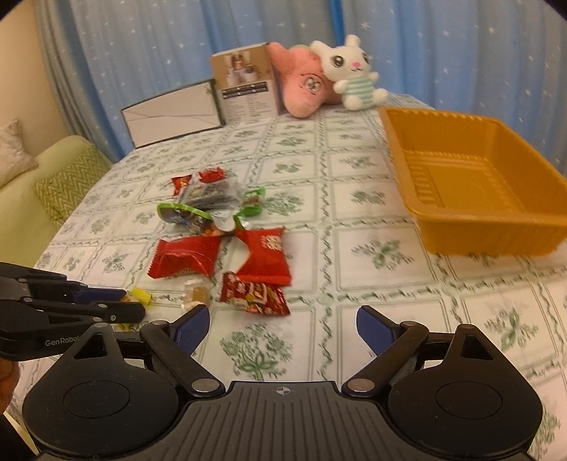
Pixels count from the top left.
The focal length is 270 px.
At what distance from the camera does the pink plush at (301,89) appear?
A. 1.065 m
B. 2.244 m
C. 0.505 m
C.
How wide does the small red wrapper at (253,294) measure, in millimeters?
23 mm
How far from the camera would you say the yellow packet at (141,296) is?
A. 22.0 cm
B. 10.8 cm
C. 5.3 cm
A.
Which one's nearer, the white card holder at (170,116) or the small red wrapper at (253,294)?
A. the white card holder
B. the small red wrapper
B.
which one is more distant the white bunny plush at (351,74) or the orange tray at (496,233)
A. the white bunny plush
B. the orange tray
A.
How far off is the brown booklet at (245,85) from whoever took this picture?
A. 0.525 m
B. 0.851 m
A.
